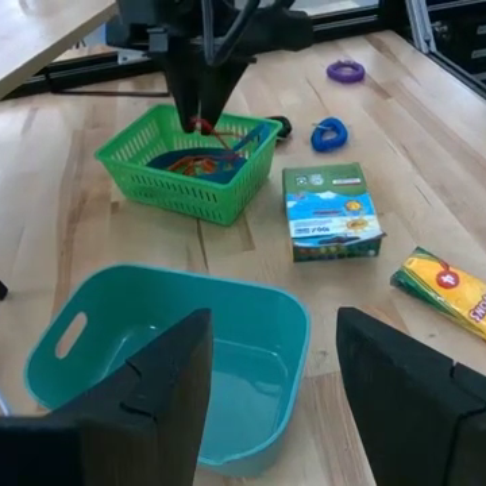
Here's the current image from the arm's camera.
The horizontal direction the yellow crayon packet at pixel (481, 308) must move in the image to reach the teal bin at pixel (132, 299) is left.
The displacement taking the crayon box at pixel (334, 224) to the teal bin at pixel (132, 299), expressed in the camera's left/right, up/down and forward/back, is 15.1 centimeters left, 5.4 centimeters down and 4.4 centimeters back.
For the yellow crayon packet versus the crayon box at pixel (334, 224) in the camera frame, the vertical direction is down.
